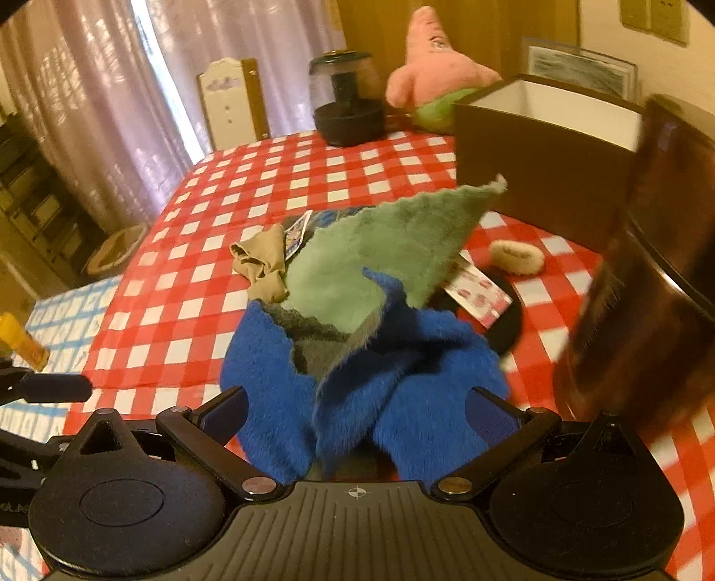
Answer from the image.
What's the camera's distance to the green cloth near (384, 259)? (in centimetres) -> 24.5 cm
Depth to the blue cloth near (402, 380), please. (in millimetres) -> 205 mm
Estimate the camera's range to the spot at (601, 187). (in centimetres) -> 20.7 cm
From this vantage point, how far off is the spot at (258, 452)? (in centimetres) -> 18.5 cm
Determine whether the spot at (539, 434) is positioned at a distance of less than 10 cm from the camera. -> yes
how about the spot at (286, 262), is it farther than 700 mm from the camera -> no
